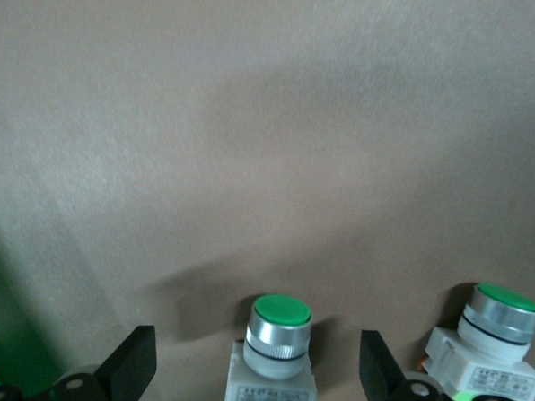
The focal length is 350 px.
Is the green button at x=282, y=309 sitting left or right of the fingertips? right
